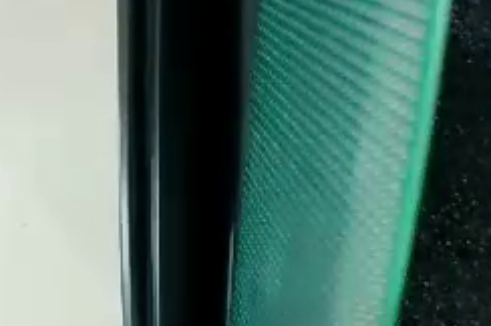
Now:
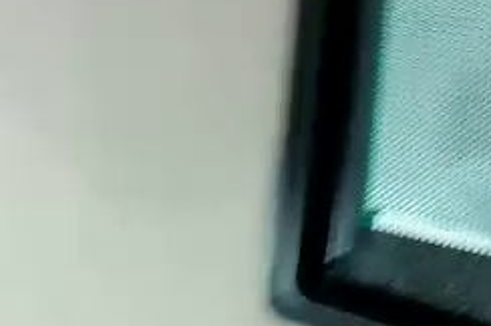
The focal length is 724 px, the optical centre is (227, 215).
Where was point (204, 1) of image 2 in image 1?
[56, 82]
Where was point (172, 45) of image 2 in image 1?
[29, 136]
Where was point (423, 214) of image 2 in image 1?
out of view
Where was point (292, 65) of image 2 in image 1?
[136, 205]
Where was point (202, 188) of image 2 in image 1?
[82, 309]
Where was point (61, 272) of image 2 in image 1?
out of view
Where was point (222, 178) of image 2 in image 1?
[101, 301]
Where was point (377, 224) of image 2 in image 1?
out of view
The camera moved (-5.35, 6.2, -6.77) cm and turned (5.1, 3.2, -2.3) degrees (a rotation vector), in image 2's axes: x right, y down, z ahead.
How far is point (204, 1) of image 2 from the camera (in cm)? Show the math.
In image 1: (56, 82)
Lens distortion: too large to triangulate
Depth ≈ 28.1 cm
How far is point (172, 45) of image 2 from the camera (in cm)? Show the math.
In image 1: (29, 136)
Lens distortion: too large to triangulate
Depth ≈ 29.3 cm
